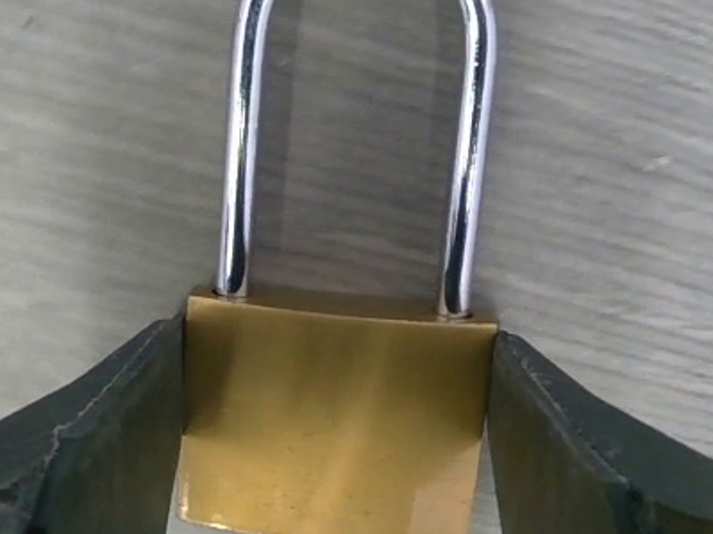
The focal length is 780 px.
Are the camera and pixel (268, 384) separated by more than 91mm? (Y/N) -> Y
Quick one: depth of pixel (100, 154) (millimeters)? -> 144
In this picture, how far from the camera is pixel (470, 272) (millimeters)? -> 151
Compute the norm of the vector from pixel (283, 20) to pixel (431, 259). [millimeters] -> 53
distance from camera to pixel (533, 215) (millimeters)? -> 150
Give the 3D distance separating pixel (268, 384) and pixel (470, 272). [millimeters] -> 45
Let me know the depth of pixel (283, 20). [millimeters] -> 140
Pixel (299, 327) is how far from the camera (millimeters)? -> 135
